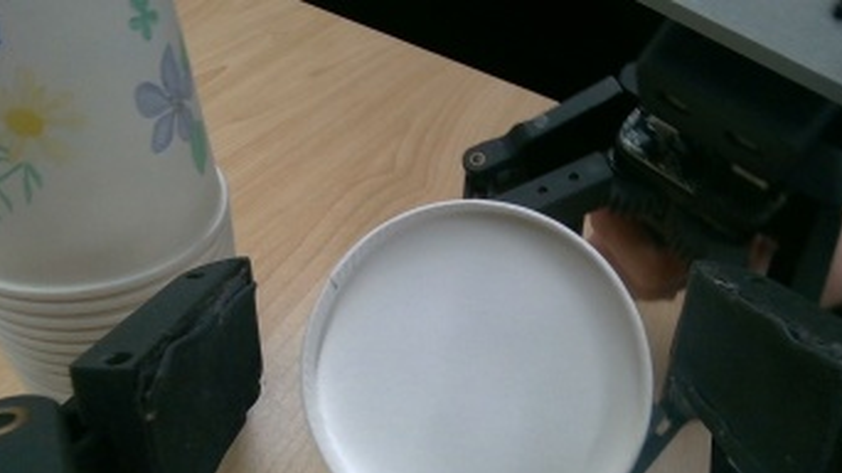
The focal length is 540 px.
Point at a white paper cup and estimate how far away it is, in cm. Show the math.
Position in the image: (476, 375)
Edges: (322, 455), (631, 300)
Apparent span = √((631 - 322)² + (455 - 300)²) = 346 px
Actual span ≈ 5.6 cm
Depth = focal length × actual span / apparent span = 540 × 5.6 / 346 = 8.7 cm
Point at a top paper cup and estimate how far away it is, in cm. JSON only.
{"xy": [67, 188], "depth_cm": 11.4}
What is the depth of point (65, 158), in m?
0.11
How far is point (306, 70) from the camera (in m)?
0.42
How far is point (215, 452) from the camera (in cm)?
8.2
